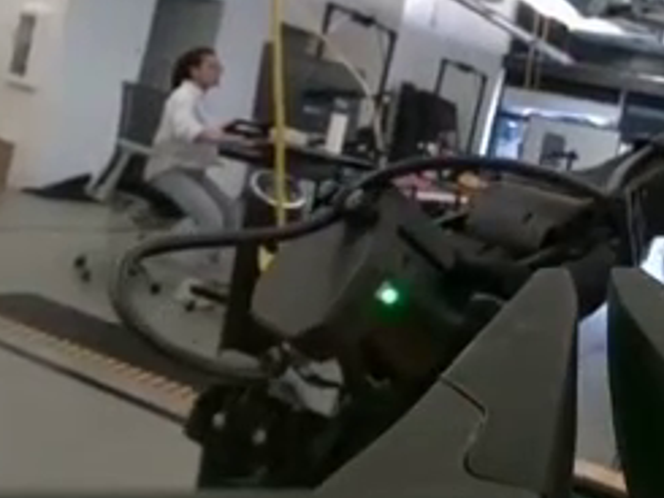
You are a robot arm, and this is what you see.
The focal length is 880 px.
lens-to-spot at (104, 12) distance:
6.62 metres.
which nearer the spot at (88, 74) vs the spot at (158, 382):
The spot at (158, 382).
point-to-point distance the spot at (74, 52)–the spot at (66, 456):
4.21 metres.
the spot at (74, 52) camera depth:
6.67 metres.
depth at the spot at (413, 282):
0.36 metres.
